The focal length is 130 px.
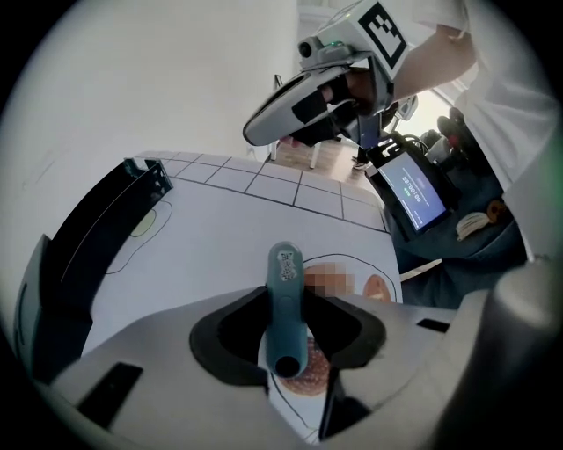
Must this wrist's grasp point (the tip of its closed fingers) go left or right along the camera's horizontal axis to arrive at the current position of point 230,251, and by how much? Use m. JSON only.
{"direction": "left", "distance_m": 0.060}

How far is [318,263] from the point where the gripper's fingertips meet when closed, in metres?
0.035

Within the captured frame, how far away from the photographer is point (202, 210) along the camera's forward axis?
149 mm

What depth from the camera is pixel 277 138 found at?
113 mm

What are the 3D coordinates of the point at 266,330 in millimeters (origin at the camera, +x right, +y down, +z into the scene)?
(-13, 85, 87)

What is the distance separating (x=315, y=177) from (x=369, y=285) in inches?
6.86

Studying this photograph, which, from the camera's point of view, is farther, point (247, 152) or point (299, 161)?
point (299, 161)

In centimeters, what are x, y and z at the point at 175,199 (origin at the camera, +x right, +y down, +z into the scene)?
(-14.9, -3.3, 15.4)

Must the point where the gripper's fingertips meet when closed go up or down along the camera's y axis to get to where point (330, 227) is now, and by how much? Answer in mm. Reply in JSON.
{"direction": "up", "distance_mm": 49}

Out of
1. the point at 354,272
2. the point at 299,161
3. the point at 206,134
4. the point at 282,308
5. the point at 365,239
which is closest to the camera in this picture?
the point at 282,308

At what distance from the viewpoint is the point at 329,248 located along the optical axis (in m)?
0.138

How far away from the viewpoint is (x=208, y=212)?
14.8 centimetres

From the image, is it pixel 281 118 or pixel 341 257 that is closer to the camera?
pixel 281 118

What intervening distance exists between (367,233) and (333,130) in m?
0.145

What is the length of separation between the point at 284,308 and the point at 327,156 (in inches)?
83.57

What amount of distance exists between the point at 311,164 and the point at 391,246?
5.012ft

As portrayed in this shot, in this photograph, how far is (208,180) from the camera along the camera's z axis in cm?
18.2

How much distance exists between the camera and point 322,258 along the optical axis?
5.11 inches

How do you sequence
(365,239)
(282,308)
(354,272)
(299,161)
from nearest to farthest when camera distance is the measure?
(282,308), (354,272), (365,239), (299,161)

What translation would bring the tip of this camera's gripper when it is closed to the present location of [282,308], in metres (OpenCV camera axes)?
(-0.008, 0.013, -0.017)

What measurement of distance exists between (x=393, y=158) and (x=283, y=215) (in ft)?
0.576

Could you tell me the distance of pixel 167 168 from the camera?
19.7 centimetres

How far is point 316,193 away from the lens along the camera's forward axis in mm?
188

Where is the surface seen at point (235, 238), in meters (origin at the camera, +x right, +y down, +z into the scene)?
(-0.050, 0.016, 0.133)

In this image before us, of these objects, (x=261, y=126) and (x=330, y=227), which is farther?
(x=330, y=227)

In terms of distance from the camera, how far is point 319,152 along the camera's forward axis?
1832mm

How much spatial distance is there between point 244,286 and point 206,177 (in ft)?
0.575
